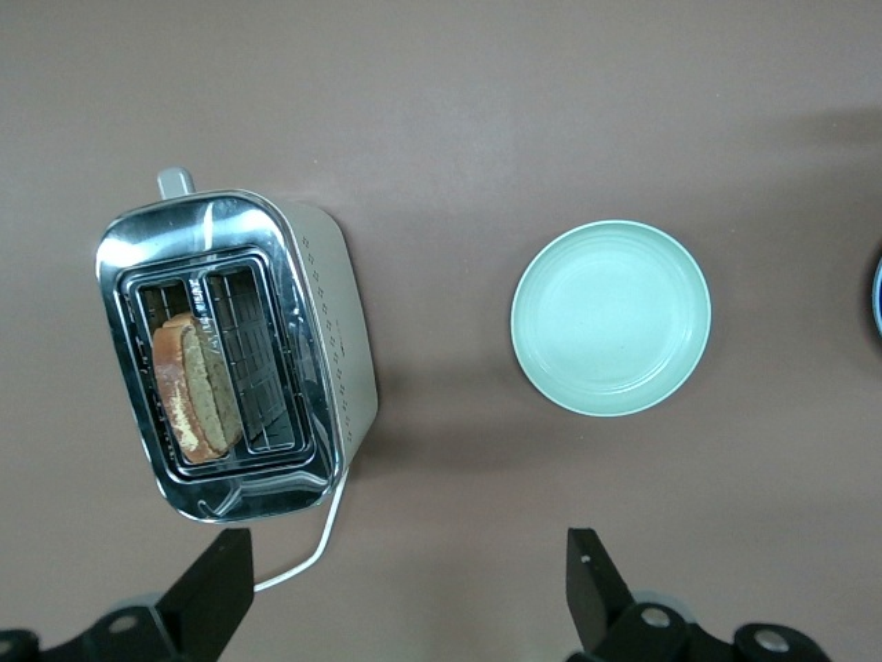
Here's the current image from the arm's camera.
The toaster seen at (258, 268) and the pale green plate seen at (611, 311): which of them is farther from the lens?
Measured from the camera, the farther of the toaster seen at (258, 268) and the pale green plate seen at (611, 311) is the pale green plate.
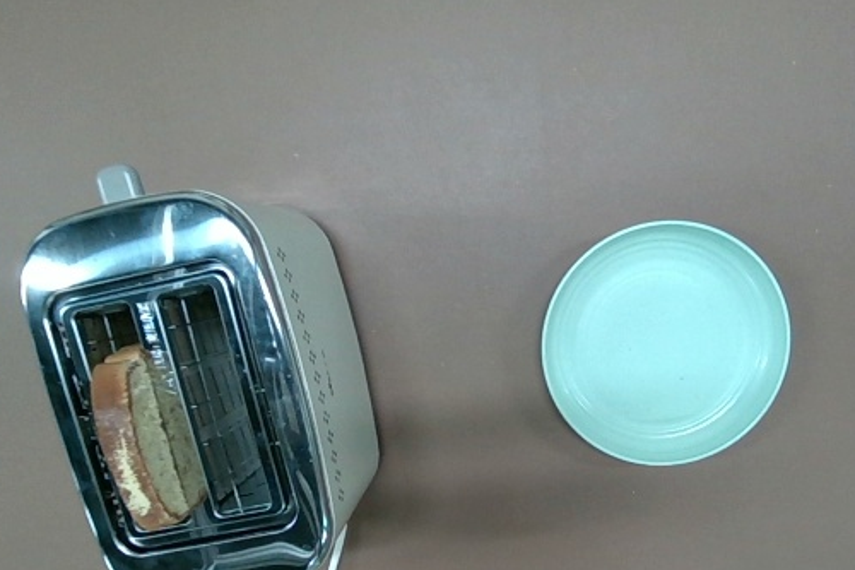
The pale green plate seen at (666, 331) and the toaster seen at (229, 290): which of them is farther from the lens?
Measured from the camera, the farther of the pale green plate seen at (666, 331) and the toaster seen at (229, 290) is the pale green plate.
